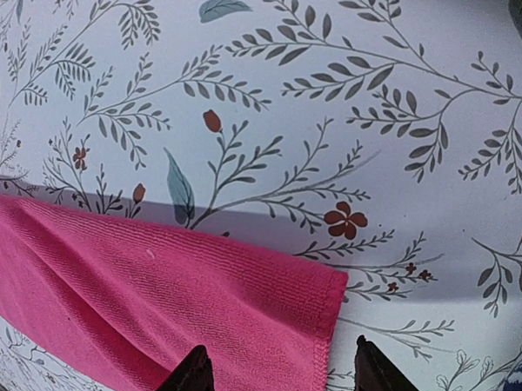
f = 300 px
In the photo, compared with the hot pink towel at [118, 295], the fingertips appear lower.
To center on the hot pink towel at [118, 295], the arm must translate left.
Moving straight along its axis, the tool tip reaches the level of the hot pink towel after 4.1 cm.
